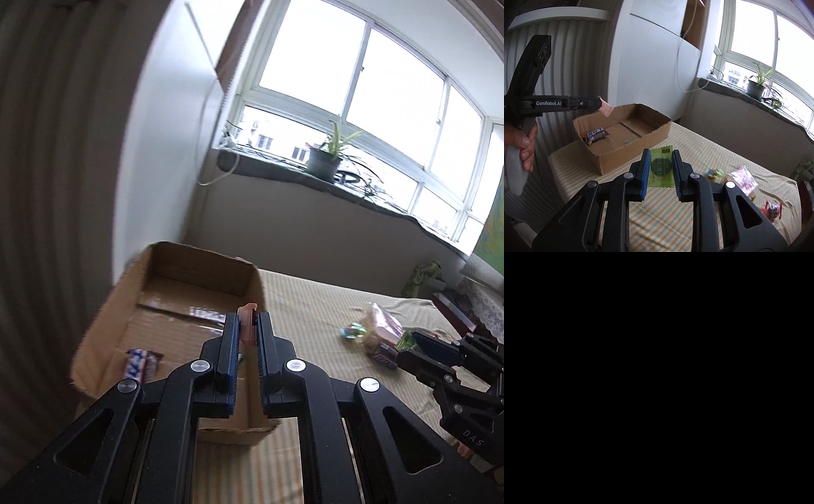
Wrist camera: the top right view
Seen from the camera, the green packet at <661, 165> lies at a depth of 0.107 m.
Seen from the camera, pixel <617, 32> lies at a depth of 0.252 m.
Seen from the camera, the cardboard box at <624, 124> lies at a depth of 0.404 m.
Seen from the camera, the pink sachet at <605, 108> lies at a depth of 0.155 m.
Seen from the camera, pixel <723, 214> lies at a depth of 0.049 m.
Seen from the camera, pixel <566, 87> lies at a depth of 0.318 m.
